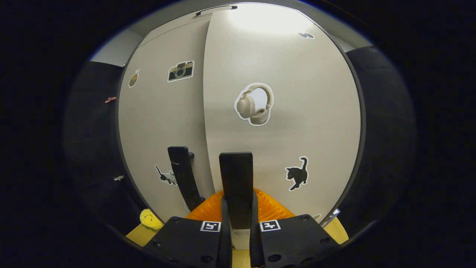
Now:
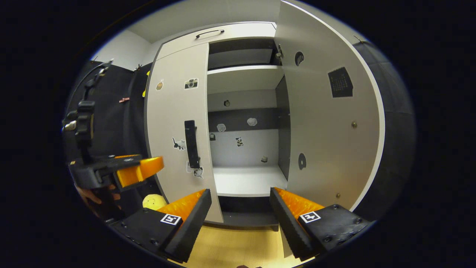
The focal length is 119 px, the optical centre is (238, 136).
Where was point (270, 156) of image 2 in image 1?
hidden
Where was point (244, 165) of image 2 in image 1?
hidden
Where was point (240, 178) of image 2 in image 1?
hidden
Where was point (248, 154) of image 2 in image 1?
hidden
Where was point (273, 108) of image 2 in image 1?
hidden
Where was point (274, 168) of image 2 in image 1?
hidden
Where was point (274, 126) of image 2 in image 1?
hidden
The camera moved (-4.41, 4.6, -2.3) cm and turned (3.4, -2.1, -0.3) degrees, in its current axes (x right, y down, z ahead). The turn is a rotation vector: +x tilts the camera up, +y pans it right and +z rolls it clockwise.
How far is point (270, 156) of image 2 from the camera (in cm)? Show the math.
Match in image 1: hidden, so can't triangulate
Depth ≈ 61.1 cm
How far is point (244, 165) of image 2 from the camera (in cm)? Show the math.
Match in image 1: hidden, so can't triangulate
Depth ≈ 63.0 cm
